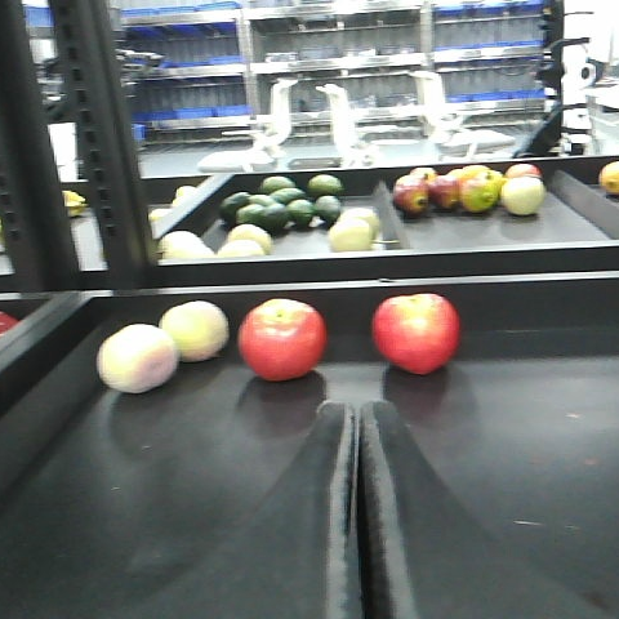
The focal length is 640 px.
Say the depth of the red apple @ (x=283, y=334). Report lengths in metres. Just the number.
0.703
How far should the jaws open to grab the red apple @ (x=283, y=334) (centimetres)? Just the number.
9.7
